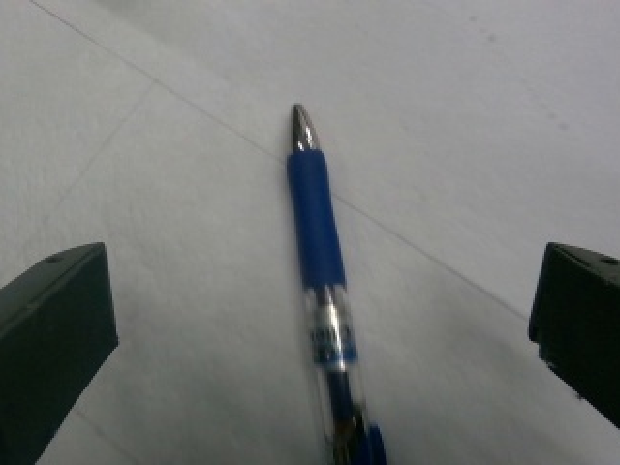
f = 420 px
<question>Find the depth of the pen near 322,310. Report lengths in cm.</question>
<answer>11.9</answer>
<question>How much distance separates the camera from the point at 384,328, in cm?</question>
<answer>12.1</answer>
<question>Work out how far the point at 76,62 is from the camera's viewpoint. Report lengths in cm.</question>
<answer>13.6</answer>
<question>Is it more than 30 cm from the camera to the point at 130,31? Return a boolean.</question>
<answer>false</answer>
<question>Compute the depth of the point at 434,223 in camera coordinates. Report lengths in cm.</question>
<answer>12.6</answer>
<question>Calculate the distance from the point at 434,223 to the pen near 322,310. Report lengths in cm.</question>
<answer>4.2</answer>
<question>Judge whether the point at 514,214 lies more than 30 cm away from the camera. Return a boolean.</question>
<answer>false</answer>
